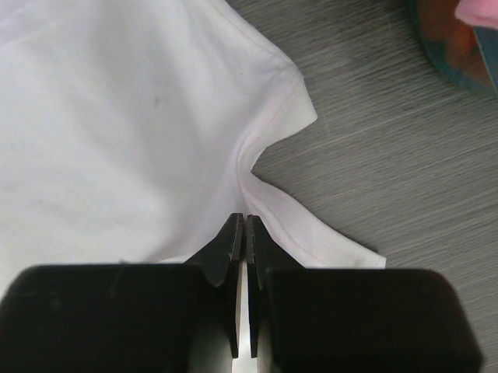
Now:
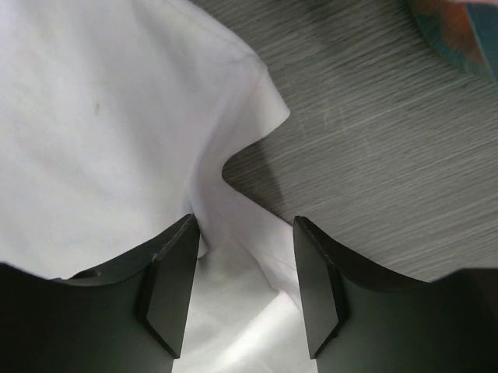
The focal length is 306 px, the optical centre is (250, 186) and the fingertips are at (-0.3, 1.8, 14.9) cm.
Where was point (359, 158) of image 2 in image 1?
[372, 156]
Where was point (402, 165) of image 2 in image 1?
[407, 164]
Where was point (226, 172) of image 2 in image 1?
[259, 163]
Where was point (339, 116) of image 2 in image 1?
[358, 120]
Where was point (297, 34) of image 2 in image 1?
[328, 50]
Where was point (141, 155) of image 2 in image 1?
[191, 145]
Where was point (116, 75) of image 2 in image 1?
[175, 75]
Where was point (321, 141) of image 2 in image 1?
[342, 140]
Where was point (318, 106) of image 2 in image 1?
[341, 109]
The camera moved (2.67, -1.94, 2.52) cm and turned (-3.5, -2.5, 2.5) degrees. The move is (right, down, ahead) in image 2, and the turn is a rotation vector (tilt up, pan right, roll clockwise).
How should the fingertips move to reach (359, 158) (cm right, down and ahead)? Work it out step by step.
In image 1: (372, 156)
Lens distortion: small
Without the rotation = (372, 156) rotated by (3.5, 2.5, -2.5) degrees = (387, 130)
Shift in x = 387 − 359 = 28 px
Pixels from centre = 387 − 250 = 137 px
Depth = (focal length × move right − pixels from centre × move ahead) ÷ shift = (306 × 2.67 − 137 × 2.52) ÷ 28 = (817.02 − 345.24) ÷ 28 = 471.78 ÷ 28 = 16.8 cm
Right of the camera = (x − centre x) × depth ÷ focal length = (359 − 250) × 16.8 ÷ 306 = 6.0 cm
Down from the camera = (y − centre y) × depth ÷ focal length = (158 − 186) × 16.8 ÷ 306 = -1.5 cm
From the fingertips = (right, down, depth) − fingertips = (6.0, -1.5, 16.8) − (-0.3, 1.8, 14.9) = (6.3, -3.3, 1.9) cm
Would closing now pinch that exact spot? no
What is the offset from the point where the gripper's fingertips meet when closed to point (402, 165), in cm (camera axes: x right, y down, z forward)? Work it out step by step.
In image 1: (407, 164)
Lens distortion: small
Without the rotation = (407, 164) rotated by (3.5, 2.5, -2.5) degrees = (424, 137)
Shift in y = 137 − 165 = -28 px
Pixels from centre = 137 − 186 = -49 px
Depth = (focal length × move down − pixels from centre × move ahead) ÷ shift = (306 × (-1.94) − (-49) × 2.52) ÷ (-28) = (-593.64 − (-123.48)) ÷ (-28) = -470.16 ÷ (-28) = 16.8 cm
Right of the camera ≈ 8.5 cm
Down from the camera ≈ -1.2 cm
From the fingertips = (right, down, depth) − fingertips = (8.5, -1.2, 16.8) − (-0.3, 1.8, 14.9) = (8.8, -3.0, 1.9) cm
Would closing now pinch that exact spot? no
